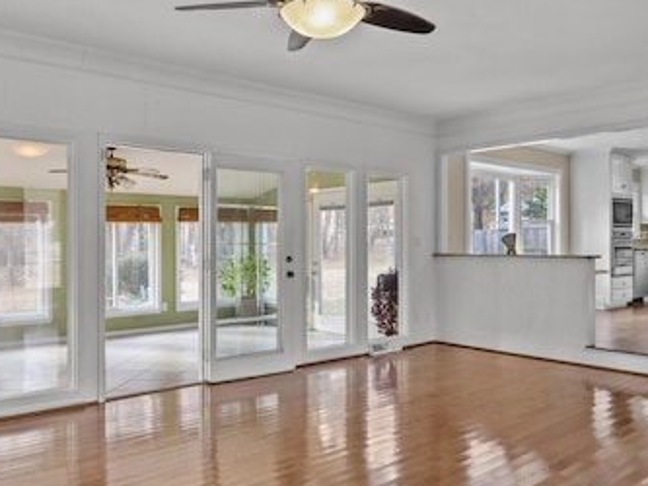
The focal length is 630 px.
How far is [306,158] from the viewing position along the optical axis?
250 inches

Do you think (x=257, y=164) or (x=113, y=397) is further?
(x=257, y=164)

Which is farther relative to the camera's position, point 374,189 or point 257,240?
point 374,189

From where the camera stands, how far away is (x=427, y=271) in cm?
764

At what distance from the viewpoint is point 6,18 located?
412cm

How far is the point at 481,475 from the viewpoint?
3283mm

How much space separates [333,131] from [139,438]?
3801 mm

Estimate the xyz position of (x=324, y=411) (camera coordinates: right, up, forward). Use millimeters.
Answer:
(0, -1247, 4605)

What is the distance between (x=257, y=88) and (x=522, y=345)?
395 cm

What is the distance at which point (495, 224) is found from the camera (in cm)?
1019

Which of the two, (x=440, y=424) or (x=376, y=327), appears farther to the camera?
(x=376, y=327)

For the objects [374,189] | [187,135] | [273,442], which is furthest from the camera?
[374,189]

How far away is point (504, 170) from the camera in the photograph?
9.73 meters

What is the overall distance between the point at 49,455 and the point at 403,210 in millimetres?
4801

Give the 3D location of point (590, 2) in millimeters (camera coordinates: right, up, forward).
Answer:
(1639, 1474, 3933)

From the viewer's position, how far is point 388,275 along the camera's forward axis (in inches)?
288

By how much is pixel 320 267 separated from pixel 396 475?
372 centimetres

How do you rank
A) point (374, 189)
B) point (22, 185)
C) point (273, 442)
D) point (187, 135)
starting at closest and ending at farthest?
point (273, 442) < point (22, 185) < point (187, 135) < point (374, 189)

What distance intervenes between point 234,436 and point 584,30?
3.65 meters

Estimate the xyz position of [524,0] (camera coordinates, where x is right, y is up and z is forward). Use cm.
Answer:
(122, 147, 389)

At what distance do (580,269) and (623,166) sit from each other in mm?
4603

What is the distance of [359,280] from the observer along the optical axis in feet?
22.5

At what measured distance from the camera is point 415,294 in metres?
7.49
